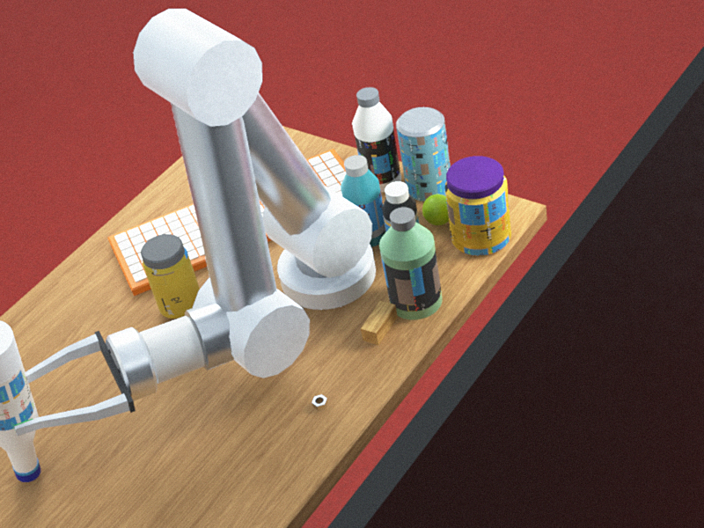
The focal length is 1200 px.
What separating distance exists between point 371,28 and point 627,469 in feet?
8.992

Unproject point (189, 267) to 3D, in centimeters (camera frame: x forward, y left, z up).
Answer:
(155.6, 21.0, -0.4)

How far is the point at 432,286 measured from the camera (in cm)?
150.0

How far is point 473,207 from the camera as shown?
1.530m

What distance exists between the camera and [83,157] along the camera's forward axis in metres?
3.470

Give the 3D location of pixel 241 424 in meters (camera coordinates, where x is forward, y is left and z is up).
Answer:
(1.440, 0.132, -0.193)

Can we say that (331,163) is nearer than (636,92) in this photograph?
Yes

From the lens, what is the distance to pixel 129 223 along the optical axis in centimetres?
175.9

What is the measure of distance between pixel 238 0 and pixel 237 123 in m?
2.798

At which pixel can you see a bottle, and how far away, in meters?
[410,267], 1.464 meters

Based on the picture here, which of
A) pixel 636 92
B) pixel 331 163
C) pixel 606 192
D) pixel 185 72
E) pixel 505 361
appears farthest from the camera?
pixel 636 92

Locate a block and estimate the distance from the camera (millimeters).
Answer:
(378, 322), 1500 millimeters

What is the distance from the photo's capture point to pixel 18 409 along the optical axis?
4.310 feet

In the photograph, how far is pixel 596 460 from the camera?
42.83 inches

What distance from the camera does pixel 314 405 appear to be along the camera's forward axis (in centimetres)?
143.6

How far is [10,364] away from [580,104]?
2318 millimetres

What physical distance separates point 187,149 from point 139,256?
0.393 meters

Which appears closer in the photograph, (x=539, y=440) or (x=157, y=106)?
(x=539, y=440)

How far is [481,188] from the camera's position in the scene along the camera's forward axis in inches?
59.75
